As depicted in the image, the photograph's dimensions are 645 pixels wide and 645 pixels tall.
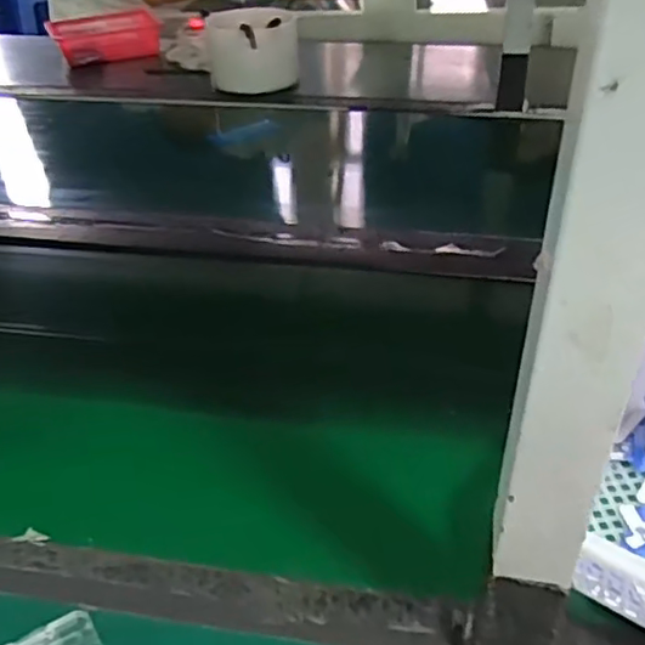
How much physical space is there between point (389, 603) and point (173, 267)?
0.513m

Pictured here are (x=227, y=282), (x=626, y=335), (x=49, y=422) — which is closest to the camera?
(x=626, y=335)

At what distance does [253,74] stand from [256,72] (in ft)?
0.035

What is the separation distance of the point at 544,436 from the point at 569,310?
0.216 feet

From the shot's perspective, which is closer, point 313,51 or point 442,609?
point 442,609

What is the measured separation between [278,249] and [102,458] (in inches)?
12.02

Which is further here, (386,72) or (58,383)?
(386,72)

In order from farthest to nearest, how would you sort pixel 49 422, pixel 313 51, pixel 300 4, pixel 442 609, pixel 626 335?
1. pixel 300 4
2. pixel 313 51
3. pixel 49 422
4. pixel 442 609
5. pixel 626 335

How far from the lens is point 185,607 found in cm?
46.6

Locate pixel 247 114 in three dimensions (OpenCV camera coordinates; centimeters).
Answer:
(-13.9, -38.4, 132.9)

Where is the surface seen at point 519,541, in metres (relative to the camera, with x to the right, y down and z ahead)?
(0.098, 0.109, 0.358)

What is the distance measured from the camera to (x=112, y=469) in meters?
0.735

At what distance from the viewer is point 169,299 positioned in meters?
0.815

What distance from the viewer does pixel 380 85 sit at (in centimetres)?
163.3

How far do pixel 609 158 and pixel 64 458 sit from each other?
625mm

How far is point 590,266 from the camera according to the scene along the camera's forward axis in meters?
0.264

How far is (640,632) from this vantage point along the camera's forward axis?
452 mm

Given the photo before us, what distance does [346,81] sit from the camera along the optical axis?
1595 millimetres

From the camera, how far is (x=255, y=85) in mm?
1257

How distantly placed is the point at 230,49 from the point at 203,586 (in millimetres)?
1000

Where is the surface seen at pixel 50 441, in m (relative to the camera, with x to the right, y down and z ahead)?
(-0.270, 0.118, 0.715)

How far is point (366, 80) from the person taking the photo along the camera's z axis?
5.290ft

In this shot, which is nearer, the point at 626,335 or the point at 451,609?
the point at 626,335
